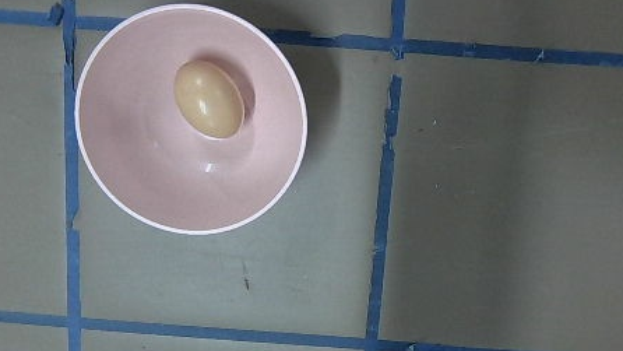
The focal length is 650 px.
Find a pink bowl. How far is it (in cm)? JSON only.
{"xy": [179, 179], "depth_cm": 47.5}
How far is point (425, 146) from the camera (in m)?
0.487
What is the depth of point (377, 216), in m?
0.500
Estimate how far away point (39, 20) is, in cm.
47.3
